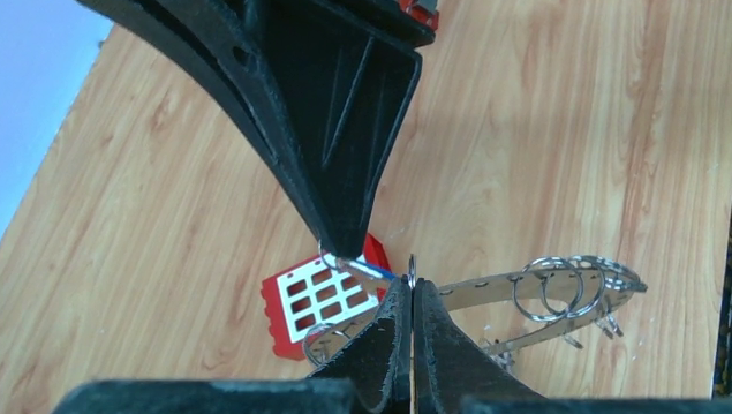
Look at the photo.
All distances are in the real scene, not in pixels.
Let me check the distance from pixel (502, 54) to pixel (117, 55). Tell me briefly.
Estimated: 48.2 centimetres.
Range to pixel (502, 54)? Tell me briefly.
Somewhere near 43.7 centimetres.
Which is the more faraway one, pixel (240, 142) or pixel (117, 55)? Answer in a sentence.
Pixel (117, 55) is deeper.
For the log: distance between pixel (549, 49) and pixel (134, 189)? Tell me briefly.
43.6 centimetres
